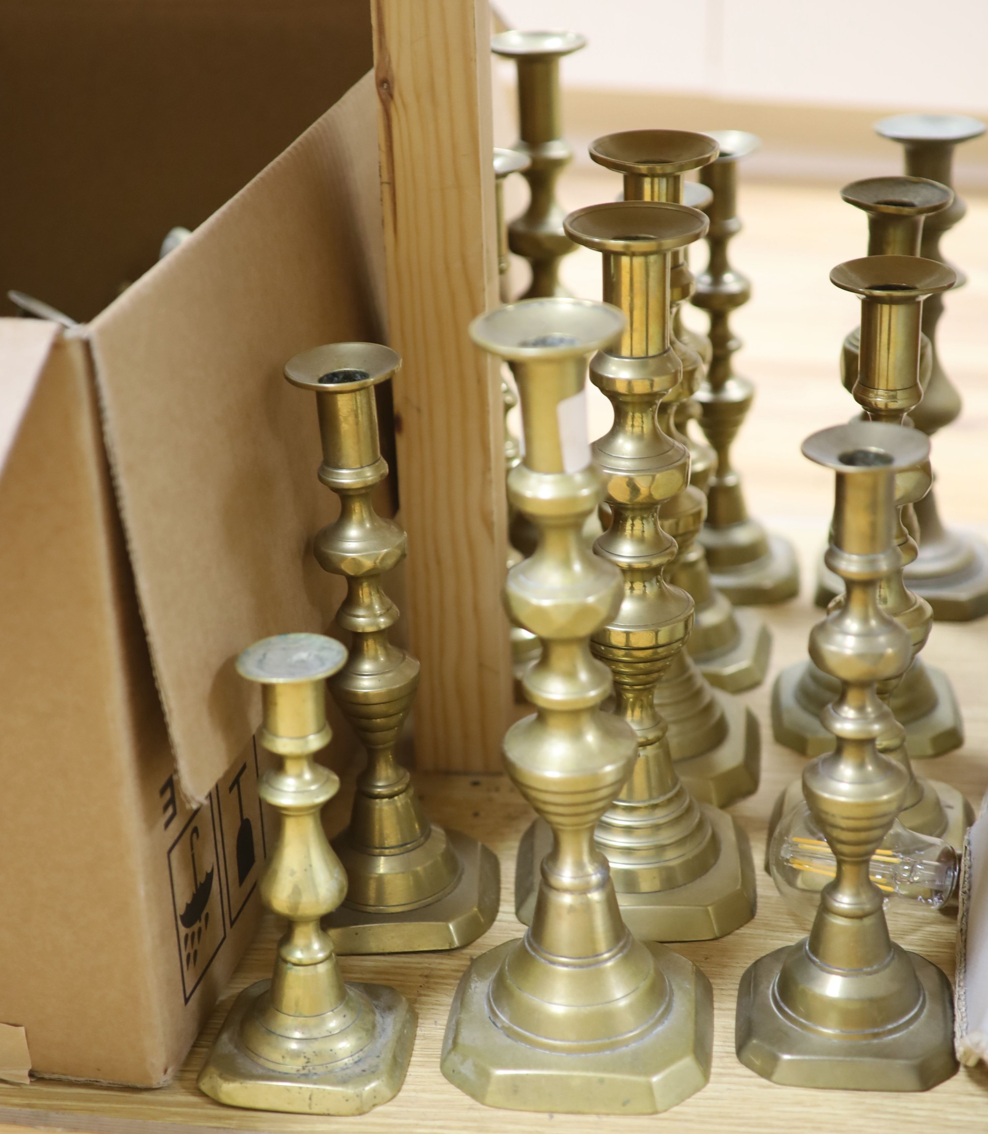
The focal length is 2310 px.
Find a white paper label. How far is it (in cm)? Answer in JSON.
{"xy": [573, 432], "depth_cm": 77.0}
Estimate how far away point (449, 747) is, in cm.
103.0
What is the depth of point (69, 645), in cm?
77.4
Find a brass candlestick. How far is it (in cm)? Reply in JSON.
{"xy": [573, 770], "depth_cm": 79.9}
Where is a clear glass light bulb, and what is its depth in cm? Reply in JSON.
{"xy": [887, 870], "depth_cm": 92.2}
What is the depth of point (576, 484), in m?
0.771
